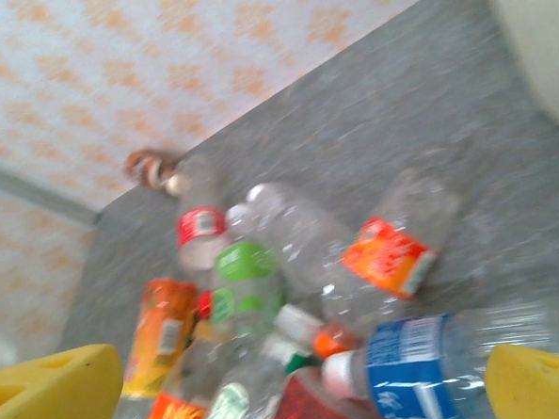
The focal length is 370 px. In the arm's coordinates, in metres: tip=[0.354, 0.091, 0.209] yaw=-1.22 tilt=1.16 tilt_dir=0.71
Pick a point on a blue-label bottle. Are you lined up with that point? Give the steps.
Blue-label bottle: at (421, 372)
Spot straight below the gripper: (482, 410)
Gap right in the picture: about -0.021 m
Gap up in the picture: about 0.018 m
Picture right, in the arm's axes = (cos(yaw), sin(yaw)) = (cos(-1.22), sin(-1.22)) = (0.344, -0.939)
Picture up, in the arm's axes = (-sin(yaw), cos(yaw)) = (0.939, 0.344)
Move = gap right * picture right + gap up * picture up = -0.021 * (0.344, -0.939) + 0.018 * (0.939, 0.344) = (0.010, 0.026) m
Target = tip + move = (0.354, 0.091) + (0.010, 0.026) = (0.364, 0.117) m
Length of the move = sqrt(0.010^2 + 0.026^2) = 0.028 m
Lined up (within 0.02 m)? 0.028 >= 0.02, so no
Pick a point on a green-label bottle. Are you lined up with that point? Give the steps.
Green-label bottle: at (244, 268)
Spot straight below the gripper: (482, 410)
Gap right in the picture: about -0.177 m
Gap up in the picture: about 0.130 m
Picture right, in the arm's axes = (cos(yaw), sin(yaw)) = (cos(-1.22), sin(-1.22)) = (0.344, -0.939)
Picture up, in the arm's axes = (-sin(yaw), cos(yaw)) = (0.939, 0.344)
Move = gap right * picture right + gap up * picture up = -0.177 * (0.344, -0.939) + 0.130 * (0.939, 0.344) = (0.061, 0.211) m
Target = tip + move = (0.354, 0.091) + (0.061, 0.211) = (0.415, 0.302) m
Length of the move = sqrt(0.061^2 + 0.211^2) = 0.220 m
Lined up (within 0.02 m)? 0.220 >= 0.02, so no
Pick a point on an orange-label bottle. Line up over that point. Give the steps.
Orange-label bottle: at (391, 254)
Spot straight below the gripper: (482, 410)
Gap right in the picture: about -0.032 m
Gap up in the picture: about 0.098 m
Picture right, in the arm's axes = (cos(yaw), sin(yaw)) = (cos(-1.22), sin(-1.22)) = (0.344, -0.939)
Picture up, in the arm's axes = (-sin(yaw), cos(yaw)) = (0.939, 0.344)
Move = gap right * picture right + gap up * picture up = -0.032 * (0.344, -0.939) + 0.098 * (0.939, 0.344) = (0.081, 0.064) m
Target = tip + move = (0.354, 0.091) + (0.081, 0.064) = (0.435, 0.155) m
Length of the move = sqrt(0.081^2 + 0.064^2) = 0.103 m
Lined up already (within 0.02 m)? 0.103 >= 0.02, so no
